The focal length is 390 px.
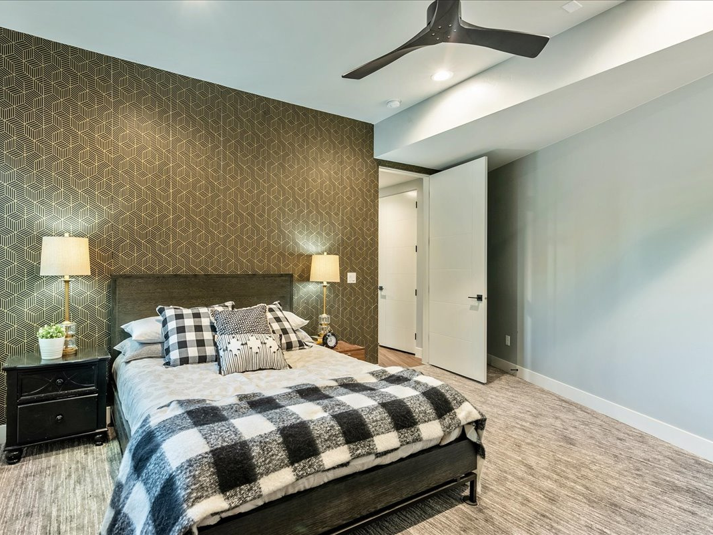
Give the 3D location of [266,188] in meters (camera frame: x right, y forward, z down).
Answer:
(-0.86, 3.74, -0.75)

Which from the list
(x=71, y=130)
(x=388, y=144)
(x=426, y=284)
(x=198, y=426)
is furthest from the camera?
(x=426, y=284)

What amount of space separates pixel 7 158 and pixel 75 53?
93 centimetres

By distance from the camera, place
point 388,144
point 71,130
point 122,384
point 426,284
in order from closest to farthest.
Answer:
point 122,384 < point 71,130 < point 388,144 < point 426,284

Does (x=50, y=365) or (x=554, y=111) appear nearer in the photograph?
(x=50, y=365)

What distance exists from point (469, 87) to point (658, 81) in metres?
1.26

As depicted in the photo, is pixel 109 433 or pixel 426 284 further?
pixel 426 284

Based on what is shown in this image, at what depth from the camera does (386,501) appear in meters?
1.79

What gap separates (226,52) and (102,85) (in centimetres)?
102

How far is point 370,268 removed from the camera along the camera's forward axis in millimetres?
4468

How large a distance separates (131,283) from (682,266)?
4.12m

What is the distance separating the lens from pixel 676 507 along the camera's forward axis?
216 cm

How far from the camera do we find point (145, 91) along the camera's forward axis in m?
3.15

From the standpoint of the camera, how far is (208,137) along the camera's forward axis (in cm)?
344

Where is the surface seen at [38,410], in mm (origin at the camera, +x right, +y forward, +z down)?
(-2023, 2442, 909)

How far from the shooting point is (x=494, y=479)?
7.81ft

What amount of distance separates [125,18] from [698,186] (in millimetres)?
4018

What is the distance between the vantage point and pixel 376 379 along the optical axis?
7.56 ft

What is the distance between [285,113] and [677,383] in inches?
154

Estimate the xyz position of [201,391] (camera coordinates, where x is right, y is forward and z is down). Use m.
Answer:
(-0.83, 2.08, 0.66)

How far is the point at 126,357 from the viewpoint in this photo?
269cm

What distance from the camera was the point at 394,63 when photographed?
303cm

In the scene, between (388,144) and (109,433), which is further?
(388,144)
